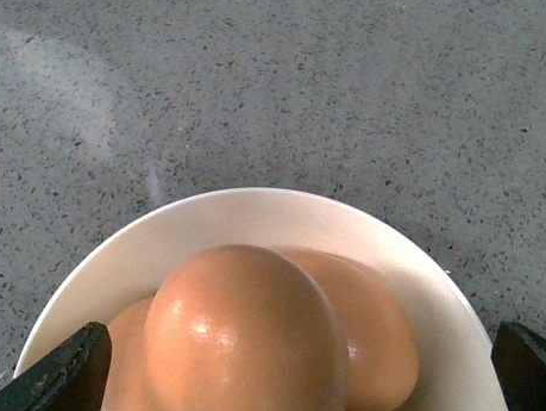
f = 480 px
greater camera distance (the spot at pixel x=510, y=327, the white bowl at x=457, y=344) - the white bowl at x=457, y=344
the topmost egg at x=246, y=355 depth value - 3.2 inches
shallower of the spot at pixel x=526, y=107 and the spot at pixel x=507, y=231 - the spot at pixel x=507, y=231
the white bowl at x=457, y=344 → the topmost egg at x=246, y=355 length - 2.5 inches
